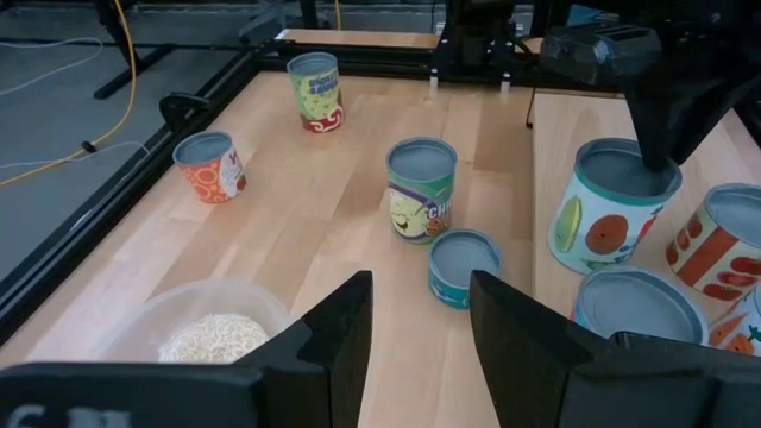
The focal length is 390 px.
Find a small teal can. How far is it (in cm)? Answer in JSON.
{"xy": [466, 251], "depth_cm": 34.4}
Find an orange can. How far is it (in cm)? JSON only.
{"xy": [205, 155], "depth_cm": 43.1}
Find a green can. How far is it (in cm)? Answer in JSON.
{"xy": [421, 159], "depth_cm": 35.4}
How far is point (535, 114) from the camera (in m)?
0.455
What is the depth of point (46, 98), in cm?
240.7
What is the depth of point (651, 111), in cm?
24.1
